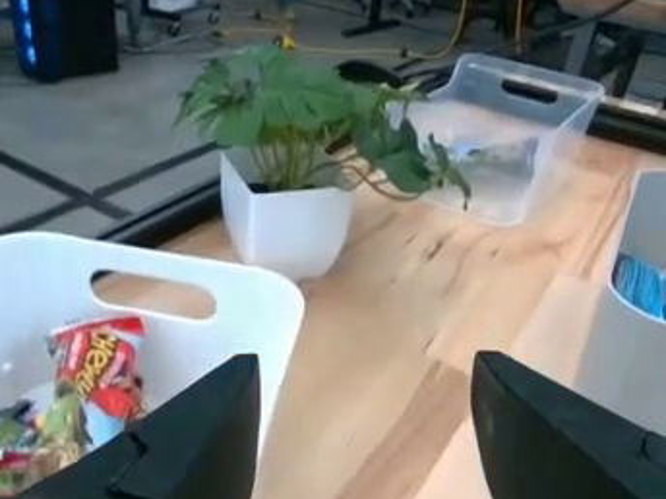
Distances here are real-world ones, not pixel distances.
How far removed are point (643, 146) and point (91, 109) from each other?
3021mm

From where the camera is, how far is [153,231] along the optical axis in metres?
0.42

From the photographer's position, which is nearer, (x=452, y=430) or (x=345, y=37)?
(x=452, y=430)

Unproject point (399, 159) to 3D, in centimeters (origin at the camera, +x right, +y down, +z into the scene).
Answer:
(3.6, -4.9, 35.0)

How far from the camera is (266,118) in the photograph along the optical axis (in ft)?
1.08

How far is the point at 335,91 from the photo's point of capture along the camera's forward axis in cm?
33.8

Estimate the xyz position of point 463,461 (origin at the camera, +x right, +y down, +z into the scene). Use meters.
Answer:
(0.060, 0.098, 0.289)

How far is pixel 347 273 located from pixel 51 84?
353.3 centimetres

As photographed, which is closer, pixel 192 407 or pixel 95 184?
pixel 192 407

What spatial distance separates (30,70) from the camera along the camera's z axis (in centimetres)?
345.4

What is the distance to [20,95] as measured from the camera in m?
3.25

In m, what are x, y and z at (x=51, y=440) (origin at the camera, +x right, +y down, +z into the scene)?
(-0.096, 0.065, 0.207)

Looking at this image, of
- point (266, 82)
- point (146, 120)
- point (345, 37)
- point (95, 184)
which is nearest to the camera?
point (266, 82)

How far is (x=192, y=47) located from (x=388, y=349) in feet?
14.26

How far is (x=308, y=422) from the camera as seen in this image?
29.9 cm

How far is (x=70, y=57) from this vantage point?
11.469ft

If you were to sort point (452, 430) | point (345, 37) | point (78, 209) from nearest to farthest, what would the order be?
point (452, 430) → point (78, 209) → point (345, 37)

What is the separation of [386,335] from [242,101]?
0.15m

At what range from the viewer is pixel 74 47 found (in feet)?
11.43

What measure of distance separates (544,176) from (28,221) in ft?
6.91

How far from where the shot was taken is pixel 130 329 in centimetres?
26.0

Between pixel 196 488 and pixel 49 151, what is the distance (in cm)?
296.7

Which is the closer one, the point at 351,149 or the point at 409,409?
the point at 409,409
